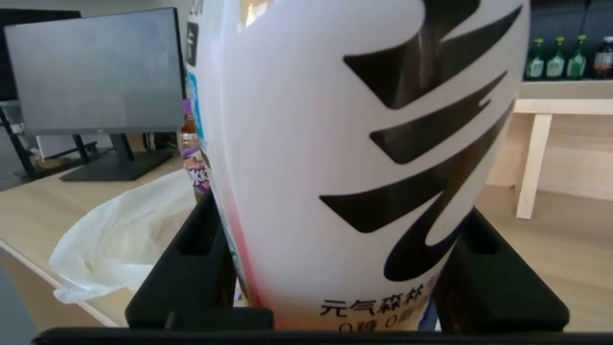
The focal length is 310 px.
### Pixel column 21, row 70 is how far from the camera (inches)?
About 36.2 in.

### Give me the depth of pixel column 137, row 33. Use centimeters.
About 75.5 cm.

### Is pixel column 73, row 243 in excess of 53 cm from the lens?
No.

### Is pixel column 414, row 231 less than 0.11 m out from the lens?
Yes.

